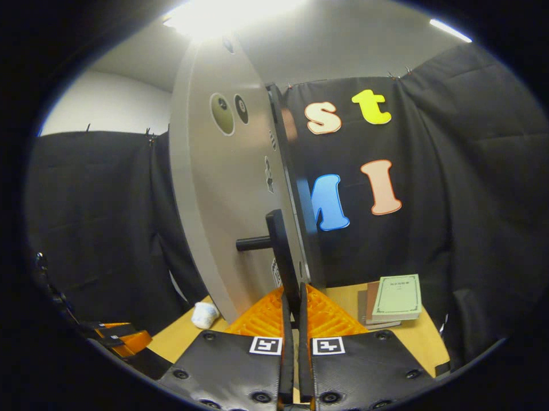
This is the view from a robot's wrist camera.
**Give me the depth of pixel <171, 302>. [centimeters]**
87.8 centimeters

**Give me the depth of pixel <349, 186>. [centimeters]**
85.0 centimeters

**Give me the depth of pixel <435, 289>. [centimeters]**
58.2 centimeters

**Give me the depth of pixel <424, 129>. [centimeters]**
64.7 centimeters

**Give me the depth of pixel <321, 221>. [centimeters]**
86.4 centimeters

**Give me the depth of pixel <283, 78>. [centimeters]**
96.7 centimeters

